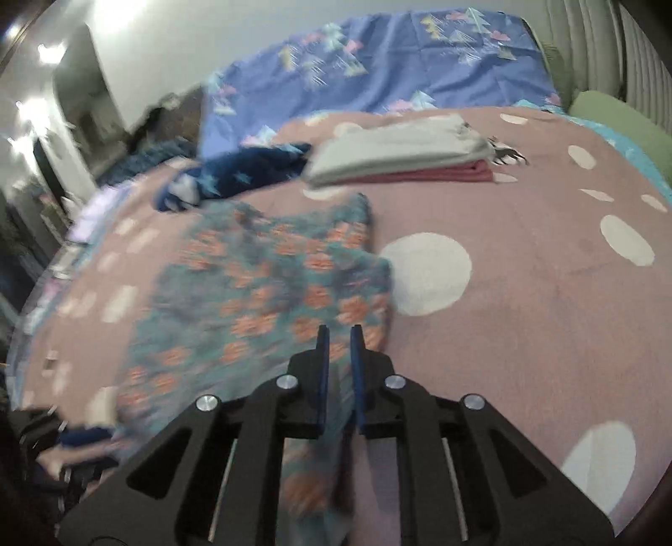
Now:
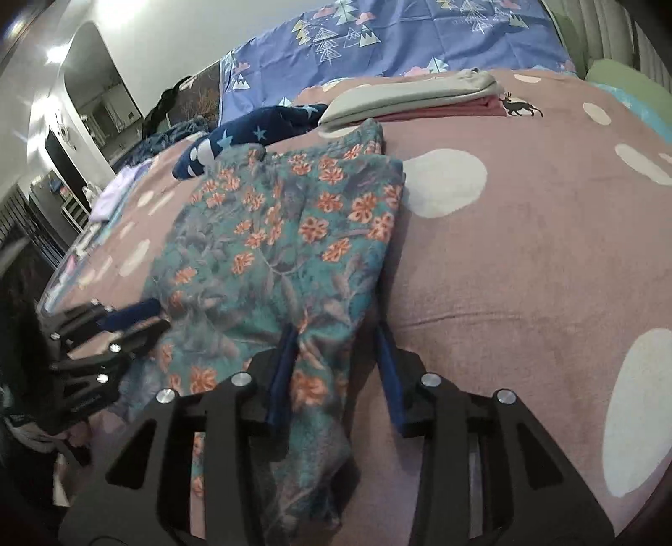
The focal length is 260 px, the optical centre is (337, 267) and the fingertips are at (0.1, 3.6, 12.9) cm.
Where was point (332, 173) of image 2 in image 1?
[318, 260]
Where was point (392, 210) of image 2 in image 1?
[382, 320]
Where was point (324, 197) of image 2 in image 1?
[312, 291]
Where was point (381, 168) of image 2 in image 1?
[369, 271]
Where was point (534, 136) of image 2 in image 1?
[519, 212]
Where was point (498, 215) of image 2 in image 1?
[479, 319]
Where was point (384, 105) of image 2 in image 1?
[370, 166]
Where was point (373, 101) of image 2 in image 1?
[359, 161]
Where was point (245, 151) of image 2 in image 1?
[227, 210]
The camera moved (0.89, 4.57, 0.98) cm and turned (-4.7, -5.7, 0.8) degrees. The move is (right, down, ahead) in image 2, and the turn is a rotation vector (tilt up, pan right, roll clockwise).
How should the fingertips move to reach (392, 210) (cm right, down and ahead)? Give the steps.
Same point in image 1: (382, 320)
Lens distortion: small
Without the rotation = (382, 320) rotated by (4.7, 5.7, -0.8) degrees = (409, 298)
Shift in y = 298 - 210 = 88 px
Pixels from centre = 298 - 267 = 31 px
Depth = (focal length · move down - pixels from centre · move ahead) / shift = (260 · 4.57 - 31 · 0.98) / 88 = (1188.2 - 30.38) / 88 = 1157.82 / 88 = 13.2 cm
Right of the camera ≈ 2.9 cm
Down from the camera ≈ -3.0 cm
From the fingertips = (right, down, depth) - fingertips = (2.9, -3.0, 13.2) - (0.1, 3.6, 12.9) = (2.8, -6.6, 0.3) cm
Between the fingers? no
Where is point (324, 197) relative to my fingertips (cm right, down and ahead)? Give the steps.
Same point in image 1: (312, 291)
Lens distortion: small
Without the rotation = (312, 291) rotated by (4.7, 5.7, -0.8) degrees = (338, 270)
Shift in y = 270 - 197 = 73 px
Pixels from centre = 270 - 267 = 3 px
Depth = (focal length · move down - pixels from centre · move ahead) / shift = (260 · 4.57 - 3 · 0.98) / 73 = (1188.2 - 2.94) / 73 = 1185.26 / 73 = 16.2 cm
Right of the camera = (x - centre x) · depth / focal length = (324 - 337) · 16.2 / 260 = -0.8 cm
Down from the camera = (y - centre y) · depth / focal length = (197 - 267) · 16.2 / 260 = -4.4 cm
From the fingertips = (right, down, depth) - fingertips = (-0.8, -4.4, 16.2) - (0.1, 3.6, 12.9) = (-0.9, -8.0, 3.3) cm
Between the fingers? no
